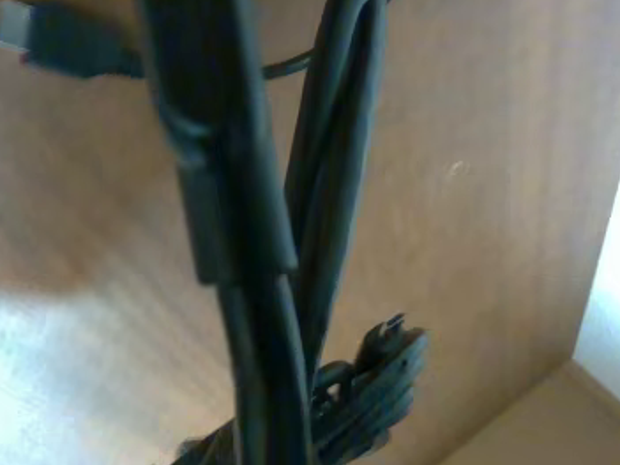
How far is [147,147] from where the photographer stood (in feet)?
0.801

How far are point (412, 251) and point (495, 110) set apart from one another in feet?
0.375

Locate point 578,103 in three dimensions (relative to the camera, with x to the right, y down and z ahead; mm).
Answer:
(197, -95, 439)

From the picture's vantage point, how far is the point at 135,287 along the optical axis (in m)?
0.289

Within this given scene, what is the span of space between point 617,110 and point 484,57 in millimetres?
209

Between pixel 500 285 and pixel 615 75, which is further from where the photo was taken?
pixel 500 285

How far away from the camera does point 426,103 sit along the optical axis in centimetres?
33.6

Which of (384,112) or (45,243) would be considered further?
(384,112)

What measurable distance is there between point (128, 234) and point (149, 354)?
9.4cm

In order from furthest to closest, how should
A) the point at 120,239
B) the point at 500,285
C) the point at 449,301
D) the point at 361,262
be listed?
the point at 500,285
the point at 449,301
the point at 361,262
the point at 120,239

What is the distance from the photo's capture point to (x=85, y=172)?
23.4 centimetres

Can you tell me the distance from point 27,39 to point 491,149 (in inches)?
12.20

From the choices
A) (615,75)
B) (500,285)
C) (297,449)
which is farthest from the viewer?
(500,285)

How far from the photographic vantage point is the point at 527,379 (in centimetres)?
87.3

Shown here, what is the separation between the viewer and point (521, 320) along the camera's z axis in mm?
681

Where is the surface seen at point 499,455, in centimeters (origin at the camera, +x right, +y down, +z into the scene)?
(29.1, 34.4, 88.9)

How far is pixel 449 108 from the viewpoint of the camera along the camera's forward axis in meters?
0.351

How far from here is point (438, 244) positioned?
449 mm

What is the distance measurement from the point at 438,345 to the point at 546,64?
11.65 inches

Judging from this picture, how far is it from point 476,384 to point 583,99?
0.417 meters

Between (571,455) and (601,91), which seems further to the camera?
(571,455)

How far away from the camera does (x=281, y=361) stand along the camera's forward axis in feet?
0.217

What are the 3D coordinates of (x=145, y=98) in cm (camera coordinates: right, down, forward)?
(-6.7, -5.4, 23.0)
